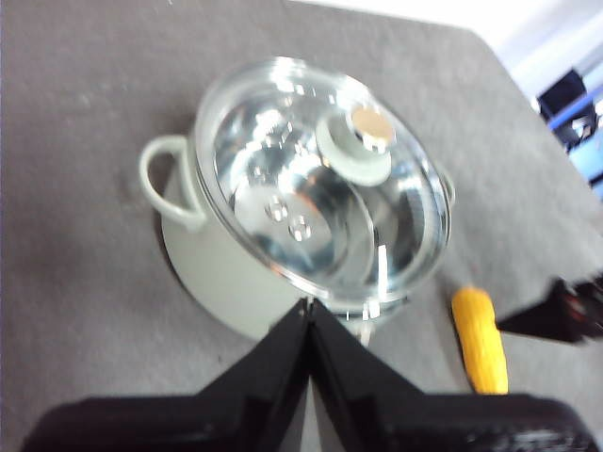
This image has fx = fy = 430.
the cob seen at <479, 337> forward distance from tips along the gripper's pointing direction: 29.7 centimeters
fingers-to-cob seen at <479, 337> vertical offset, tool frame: down 21.7 centimeters
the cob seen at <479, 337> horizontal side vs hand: right
